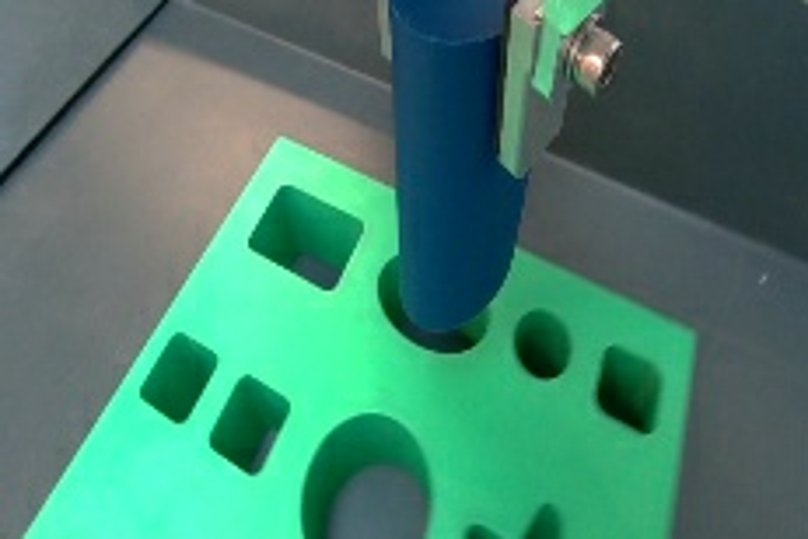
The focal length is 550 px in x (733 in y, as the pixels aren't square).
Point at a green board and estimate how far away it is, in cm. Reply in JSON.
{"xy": [285, 369], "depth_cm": 24.4}
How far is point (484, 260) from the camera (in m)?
0.17
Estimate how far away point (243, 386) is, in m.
0.24
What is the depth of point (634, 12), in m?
0.30
